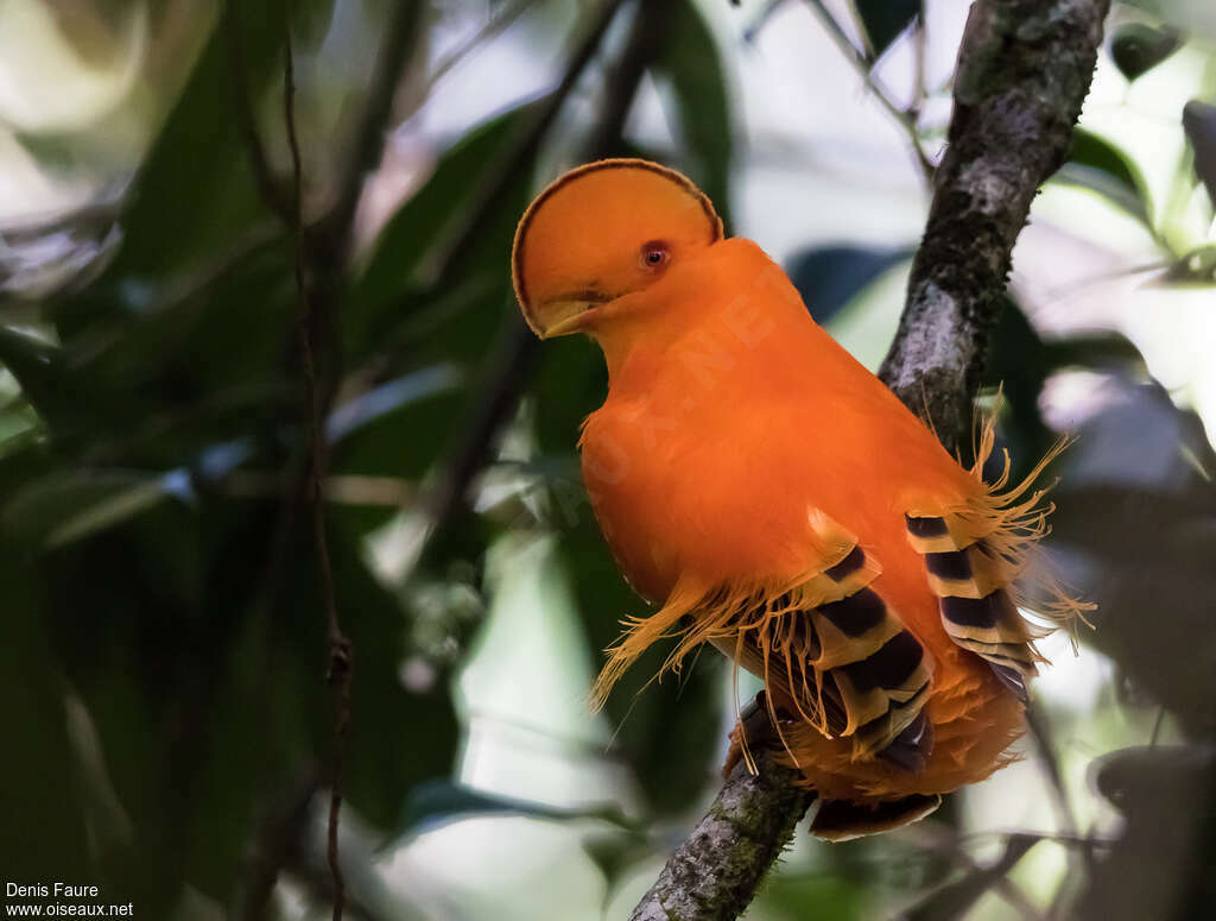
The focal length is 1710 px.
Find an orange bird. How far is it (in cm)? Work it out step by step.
Location: (784, 505)
Edge pixels: (561, 180), (974, 777)
Size in the image = √((974 − 561)² + (777 − 180)²) = 726 px
True size ≈ 25.0 cm
Depth = focal length × true size / size in the image = 1710 × 25.0 / 726 = 58.9 cm
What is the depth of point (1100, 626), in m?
0.75
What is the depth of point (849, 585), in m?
0.56
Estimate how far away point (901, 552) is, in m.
0.57
